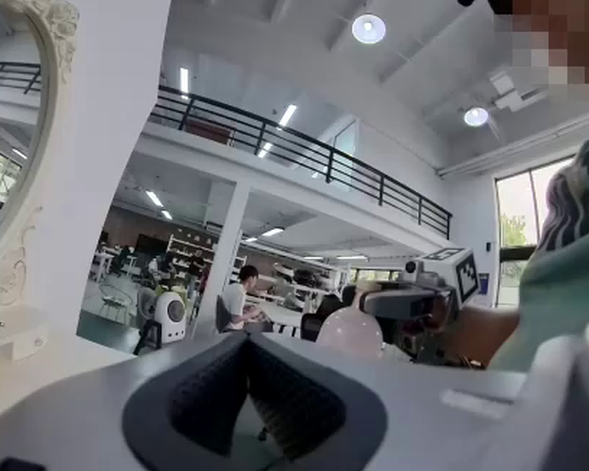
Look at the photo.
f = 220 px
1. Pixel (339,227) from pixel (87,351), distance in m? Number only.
4.26
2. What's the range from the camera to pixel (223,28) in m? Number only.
3.25
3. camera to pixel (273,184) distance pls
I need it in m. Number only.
3.34
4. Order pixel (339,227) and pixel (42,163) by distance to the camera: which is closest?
pixel (42,163)
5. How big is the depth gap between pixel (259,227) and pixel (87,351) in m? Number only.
5.22
